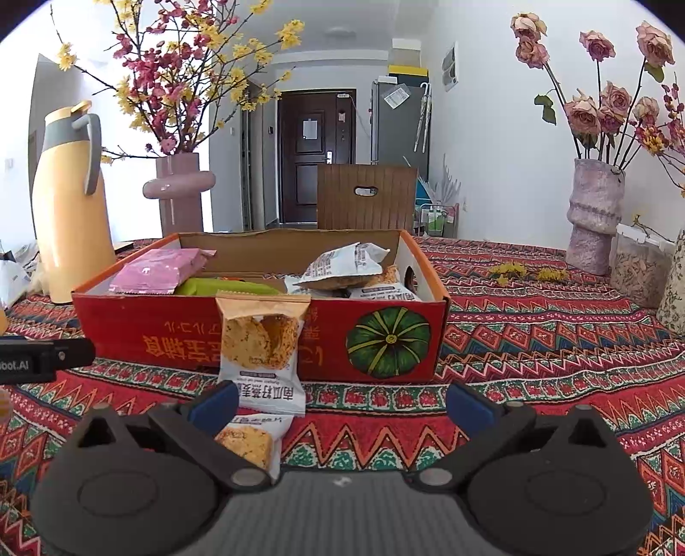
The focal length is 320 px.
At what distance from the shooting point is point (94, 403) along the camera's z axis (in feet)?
0.62

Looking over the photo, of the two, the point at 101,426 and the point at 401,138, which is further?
the point at 401,138

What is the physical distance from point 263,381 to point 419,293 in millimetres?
152

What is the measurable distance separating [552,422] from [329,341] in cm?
16.2

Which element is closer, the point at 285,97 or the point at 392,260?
the point at 392,260

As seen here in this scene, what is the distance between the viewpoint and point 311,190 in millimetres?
4586

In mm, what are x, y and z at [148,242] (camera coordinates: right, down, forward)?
(-504, -173, 703)

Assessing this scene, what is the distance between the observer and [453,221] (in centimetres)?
199.0

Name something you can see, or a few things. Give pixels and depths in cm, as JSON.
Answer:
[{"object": "textured vase", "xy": [592, 213], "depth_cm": 47.2}, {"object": "red snack box", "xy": [171, 337], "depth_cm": 22.3}, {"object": "flat snack packet", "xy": [253, 440], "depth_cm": 15.7}]

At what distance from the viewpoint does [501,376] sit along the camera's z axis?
236mm

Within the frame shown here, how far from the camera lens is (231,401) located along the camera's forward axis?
0.376ft

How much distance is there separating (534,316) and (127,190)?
3.06 meters

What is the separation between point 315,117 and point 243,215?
2.01m

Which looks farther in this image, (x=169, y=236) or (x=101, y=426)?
(x=169, y=236)

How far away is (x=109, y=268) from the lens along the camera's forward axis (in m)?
0.27

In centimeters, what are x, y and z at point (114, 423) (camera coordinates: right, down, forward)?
(-6.0, 3.0, 6.3)

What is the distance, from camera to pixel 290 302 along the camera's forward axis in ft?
0.66

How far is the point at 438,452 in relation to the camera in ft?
0.56
